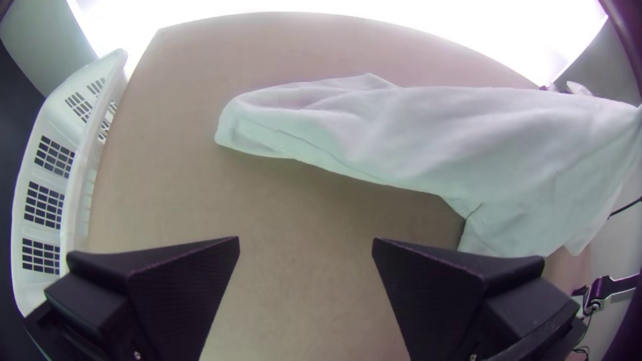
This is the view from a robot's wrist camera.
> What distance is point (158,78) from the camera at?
Around 28 cm.
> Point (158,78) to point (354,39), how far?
Estimated: 33 cm.
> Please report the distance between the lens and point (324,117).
Roughly 19 cm.
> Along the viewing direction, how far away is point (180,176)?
Estimated at 23 cm.
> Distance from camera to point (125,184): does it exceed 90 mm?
yes
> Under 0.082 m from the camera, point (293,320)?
no
